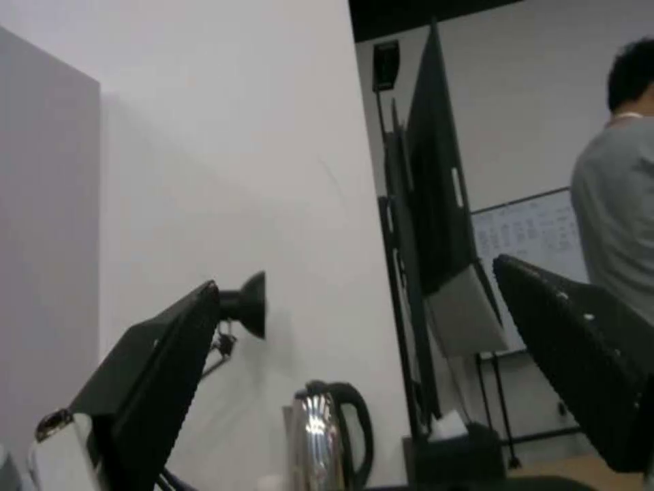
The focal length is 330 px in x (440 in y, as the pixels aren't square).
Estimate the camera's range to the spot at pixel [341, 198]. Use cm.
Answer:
96.5
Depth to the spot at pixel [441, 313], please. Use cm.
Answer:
202.2
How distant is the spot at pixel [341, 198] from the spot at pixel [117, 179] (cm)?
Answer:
73.9
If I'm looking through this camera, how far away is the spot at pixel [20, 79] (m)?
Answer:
0.876
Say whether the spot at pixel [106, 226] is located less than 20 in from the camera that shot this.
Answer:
No.
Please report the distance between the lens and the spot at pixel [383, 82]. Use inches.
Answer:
59.6
